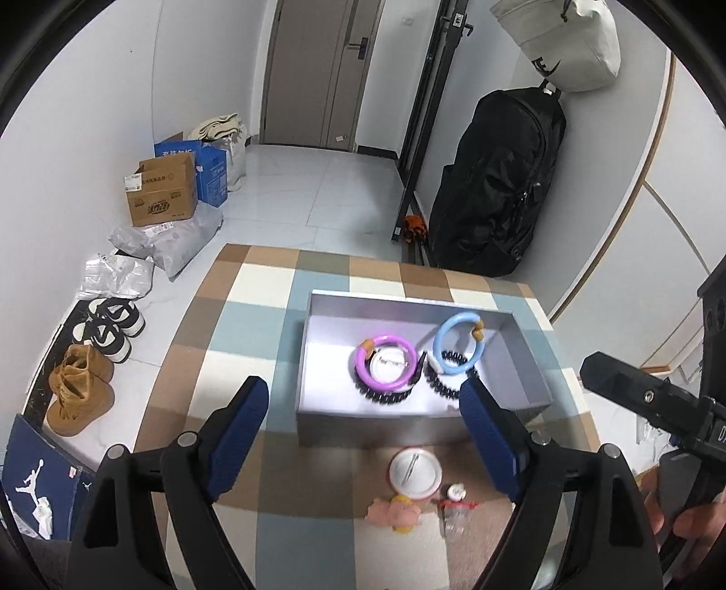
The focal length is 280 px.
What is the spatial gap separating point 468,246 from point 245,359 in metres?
0.473

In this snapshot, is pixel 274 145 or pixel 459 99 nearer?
pixel 459 99

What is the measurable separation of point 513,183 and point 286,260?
40.1 cm

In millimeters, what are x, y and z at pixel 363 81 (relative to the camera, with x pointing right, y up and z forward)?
(8, 1860, 1722)

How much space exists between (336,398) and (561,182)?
55.0 cm

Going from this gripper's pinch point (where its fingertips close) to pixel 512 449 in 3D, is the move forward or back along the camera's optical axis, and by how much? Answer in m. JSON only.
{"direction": "back", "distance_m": 0.067}

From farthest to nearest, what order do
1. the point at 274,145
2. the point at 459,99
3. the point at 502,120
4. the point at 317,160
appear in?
1. the point at 274,145
2. the point at 317,160
3. the point at 459,99
4. the point at 502,120

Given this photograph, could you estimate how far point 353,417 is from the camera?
143mm

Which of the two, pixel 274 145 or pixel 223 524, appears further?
pixel 274 145

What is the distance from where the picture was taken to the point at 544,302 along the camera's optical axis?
1.516 feet

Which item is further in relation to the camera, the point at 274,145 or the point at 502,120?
the point at 274,145

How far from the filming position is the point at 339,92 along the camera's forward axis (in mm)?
1792

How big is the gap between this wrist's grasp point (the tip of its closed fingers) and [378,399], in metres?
0.092

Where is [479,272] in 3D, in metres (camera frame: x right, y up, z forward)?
(0.243, 0.076, 0.542)

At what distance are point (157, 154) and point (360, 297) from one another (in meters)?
1.277

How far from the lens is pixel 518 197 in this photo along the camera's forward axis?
0.416 m

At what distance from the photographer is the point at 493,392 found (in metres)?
0.238

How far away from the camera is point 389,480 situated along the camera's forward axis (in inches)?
6.73

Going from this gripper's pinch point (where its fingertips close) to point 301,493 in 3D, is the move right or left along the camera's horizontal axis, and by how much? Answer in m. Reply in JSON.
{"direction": "left", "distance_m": 0.040}

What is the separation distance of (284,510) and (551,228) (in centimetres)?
59.6

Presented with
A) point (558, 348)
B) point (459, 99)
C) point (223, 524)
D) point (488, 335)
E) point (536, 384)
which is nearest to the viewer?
point (223, 524)

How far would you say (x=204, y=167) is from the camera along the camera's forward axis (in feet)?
3.059

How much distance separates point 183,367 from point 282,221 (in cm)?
109.8

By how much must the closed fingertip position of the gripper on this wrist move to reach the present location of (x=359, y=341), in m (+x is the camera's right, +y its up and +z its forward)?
(-0.002, 0.007, 0.113)

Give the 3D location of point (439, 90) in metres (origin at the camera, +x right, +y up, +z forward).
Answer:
(0.261, 0.746, 0.708)

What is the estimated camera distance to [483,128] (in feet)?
1.440

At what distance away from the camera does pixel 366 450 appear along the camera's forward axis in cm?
18.6
